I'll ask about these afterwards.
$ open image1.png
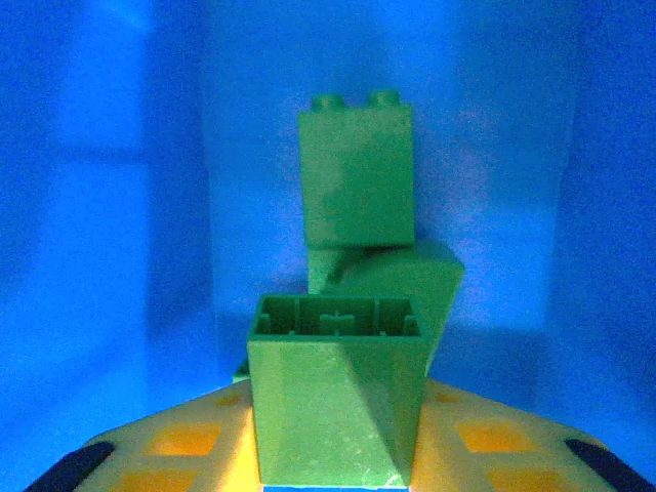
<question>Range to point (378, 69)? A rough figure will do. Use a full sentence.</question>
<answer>From where the picture was taken, point (378, 69) is about 0.14 metres away.</answer>
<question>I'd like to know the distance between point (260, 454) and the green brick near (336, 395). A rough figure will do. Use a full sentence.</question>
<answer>A string stretched from point (260, 454) to the green brick near (336, 395) would measure 0.02 metres.</answer>
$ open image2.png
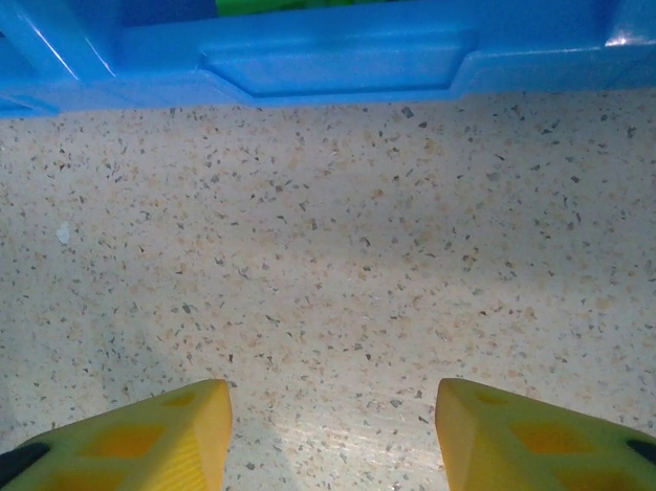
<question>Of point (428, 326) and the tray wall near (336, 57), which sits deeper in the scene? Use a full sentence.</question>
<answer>Measured from the camera, the farther of point (428, 326) and the tray wall near (336, 57) is point (428, 326).</answer>
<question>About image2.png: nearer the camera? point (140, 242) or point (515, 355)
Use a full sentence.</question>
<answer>Between point (140, 242) and point (515, 355), the lens is nearest to point (515, 355).</answer>
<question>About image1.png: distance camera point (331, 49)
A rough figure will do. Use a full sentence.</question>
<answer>In camera coordinates, point (331, 49) has a depth of 0.14 metres.</answer>
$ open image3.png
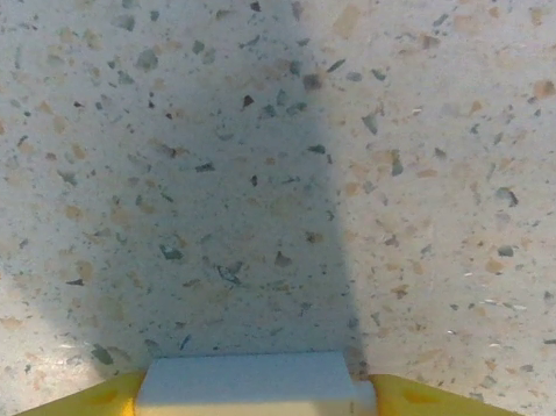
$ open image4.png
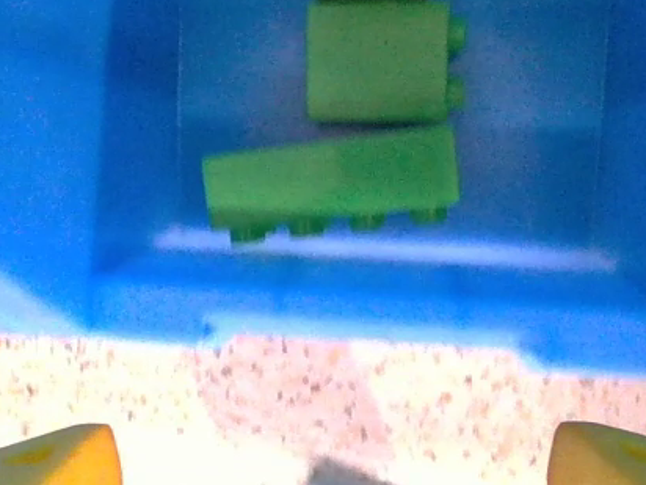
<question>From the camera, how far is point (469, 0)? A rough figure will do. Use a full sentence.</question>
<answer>As far as I can tell, point (469, 0) is 0.17 metres from the camera.</answer>
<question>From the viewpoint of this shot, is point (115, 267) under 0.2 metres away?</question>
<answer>yes</answer>
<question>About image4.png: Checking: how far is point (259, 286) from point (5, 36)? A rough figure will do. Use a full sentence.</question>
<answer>Point (5, 36) lies at a distance from point (259, 286) of about 0.07 metres.</answer>
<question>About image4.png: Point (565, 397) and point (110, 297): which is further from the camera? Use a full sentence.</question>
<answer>Of point (565, 397) and point (110, 297), the one sitting further away is point (565, 397).</answer>
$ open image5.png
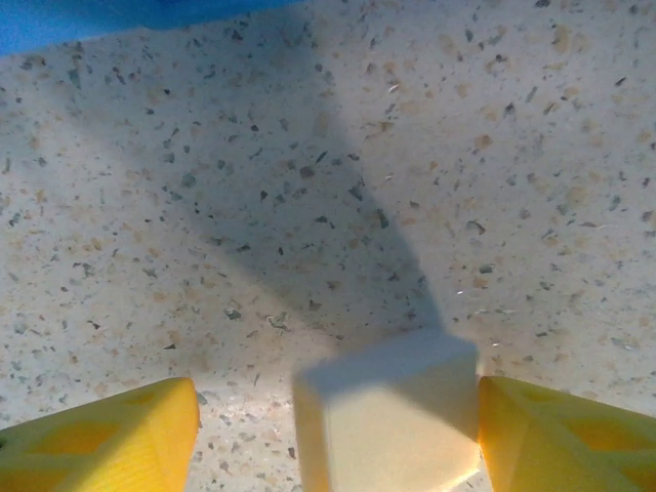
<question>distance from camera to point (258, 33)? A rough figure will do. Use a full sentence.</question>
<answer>Point (258, 33) is at a depth of 0.09 metres.</answer>
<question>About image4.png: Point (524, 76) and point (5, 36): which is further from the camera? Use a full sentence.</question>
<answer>When point (524, 76) and point (5, 36) are compared by camera distance, the farther is point (524, 76).</answer>
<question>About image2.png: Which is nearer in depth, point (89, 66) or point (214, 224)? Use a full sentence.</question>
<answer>Out of point (89, 66) and point (214, 224), closest to the camera is point (89, 66).</answer>
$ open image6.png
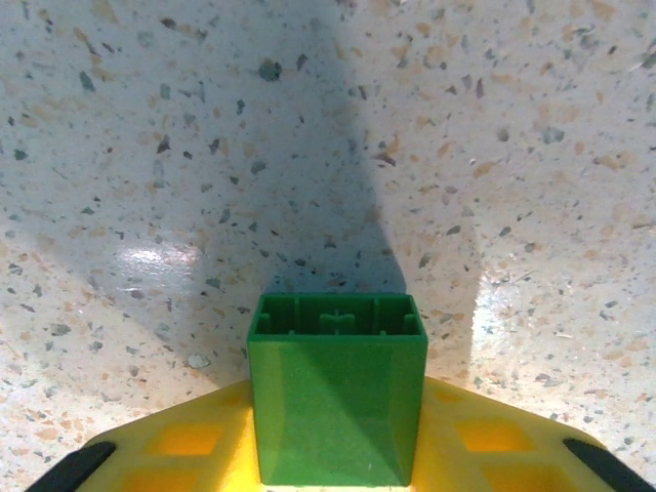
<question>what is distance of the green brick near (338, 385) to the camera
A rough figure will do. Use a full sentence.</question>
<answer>Along the camera's viewing axis, the green brick near (338, 385) is 0.07 metres out.</answer>
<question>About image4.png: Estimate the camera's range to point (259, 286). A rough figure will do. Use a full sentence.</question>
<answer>Measured from the camera, point (259, 286) is 0.14 metres away.</answer>
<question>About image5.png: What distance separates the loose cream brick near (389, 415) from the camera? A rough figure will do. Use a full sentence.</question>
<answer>The loose cream brick near (389, 415) has a depth from the camera of 0.08 metres.</answer>
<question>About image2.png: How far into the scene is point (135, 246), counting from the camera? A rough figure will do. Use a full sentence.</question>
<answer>Point (135, 246) appears at a camera distance of 0.18 metres.</answer>
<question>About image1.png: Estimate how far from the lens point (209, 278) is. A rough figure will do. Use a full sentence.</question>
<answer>Relative to the camera, point (209, 278) sits at a depth of 0.16 metres.</answer>
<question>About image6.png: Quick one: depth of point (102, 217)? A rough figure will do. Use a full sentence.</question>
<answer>Point (102, 217) appears at a camera distance of 0.08 metres.</answer>
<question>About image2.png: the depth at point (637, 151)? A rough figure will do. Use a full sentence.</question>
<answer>Point (637, 151) sits 0.14 metres from the camera.</answer>
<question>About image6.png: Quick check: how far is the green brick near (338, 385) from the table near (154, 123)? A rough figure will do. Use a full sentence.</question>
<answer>The real-world distance between the green brick near (338, 385) and the table near (154, 123) is approximately 0.06 metres.</answer>
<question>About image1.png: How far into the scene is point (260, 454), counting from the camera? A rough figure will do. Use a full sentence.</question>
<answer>Along the camera's viewing axis, point (260, 454) is 0.08 metres out.</answer>
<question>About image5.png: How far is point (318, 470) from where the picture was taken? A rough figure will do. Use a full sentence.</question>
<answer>Point (318, 470) has a depth from the camera of 0.09 metres.</answer>
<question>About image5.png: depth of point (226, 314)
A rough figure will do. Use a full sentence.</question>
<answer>The z-distance from the camera to point (226, 314) is 0.10 metres.</answer>
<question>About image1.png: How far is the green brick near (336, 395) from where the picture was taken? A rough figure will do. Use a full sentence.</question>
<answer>The depth at the green brick near (336, 395) is 0.07 metres.</answer>
